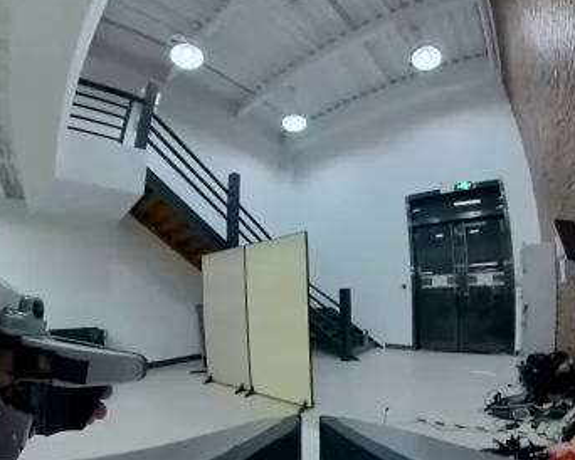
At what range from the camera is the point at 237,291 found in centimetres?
298.1

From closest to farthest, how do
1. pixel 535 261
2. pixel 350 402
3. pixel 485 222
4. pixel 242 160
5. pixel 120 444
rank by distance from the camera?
pixel 120 444
pixel 350 402
pixel 535 261
pixel 485 222
pixel 242 160

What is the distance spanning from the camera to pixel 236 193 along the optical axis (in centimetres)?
426.7

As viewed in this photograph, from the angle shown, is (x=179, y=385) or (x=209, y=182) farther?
(x=209, y=182)

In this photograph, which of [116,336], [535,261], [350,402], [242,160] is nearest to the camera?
[350,402]

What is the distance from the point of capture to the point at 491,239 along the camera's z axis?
388.1cm

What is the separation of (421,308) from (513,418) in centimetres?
331.6

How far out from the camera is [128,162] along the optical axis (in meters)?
2.995

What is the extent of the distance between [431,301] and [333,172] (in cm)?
381.9

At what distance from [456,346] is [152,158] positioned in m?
6.536

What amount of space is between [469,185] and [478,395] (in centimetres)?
384.2

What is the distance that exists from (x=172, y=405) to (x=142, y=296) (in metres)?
2.190

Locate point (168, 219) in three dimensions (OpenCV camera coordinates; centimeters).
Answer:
(-186.9, -22.5, 392.8)

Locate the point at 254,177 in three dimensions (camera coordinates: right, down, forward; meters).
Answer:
(-0.783, -1.280, 6.220)

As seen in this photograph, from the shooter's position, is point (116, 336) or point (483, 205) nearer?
point (116, 336)

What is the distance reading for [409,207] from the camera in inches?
197.67

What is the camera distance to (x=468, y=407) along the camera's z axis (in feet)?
5.503

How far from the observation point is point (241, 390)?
2662 millimetres

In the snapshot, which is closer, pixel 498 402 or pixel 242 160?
pixel 498 402

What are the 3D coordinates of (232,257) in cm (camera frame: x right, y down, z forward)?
(-68.2, 33.0, 313.0)

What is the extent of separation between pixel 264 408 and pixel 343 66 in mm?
6338

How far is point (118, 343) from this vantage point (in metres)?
3.364

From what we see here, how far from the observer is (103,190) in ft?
9.149
